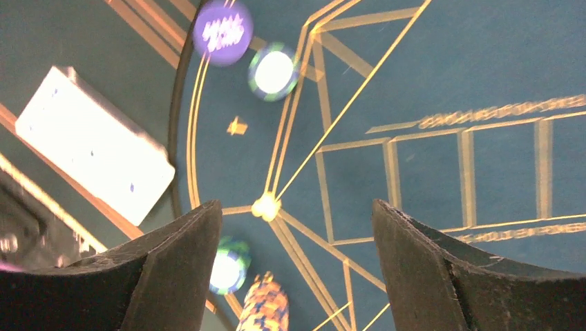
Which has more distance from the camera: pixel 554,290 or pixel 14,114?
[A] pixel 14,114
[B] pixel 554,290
[A] pixel 14,114
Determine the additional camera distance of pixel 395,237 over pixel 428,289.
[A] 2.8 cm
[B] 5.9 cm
[A] 2.8 cm
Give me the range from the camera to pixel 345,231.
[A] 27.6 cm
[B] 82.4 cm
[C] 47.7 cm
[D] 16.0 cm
[A] 27.6 cm
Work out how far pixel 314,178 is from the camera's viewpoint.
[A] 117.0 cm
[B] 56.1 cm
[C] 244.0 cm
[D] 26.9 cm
[D] 26.9 cm
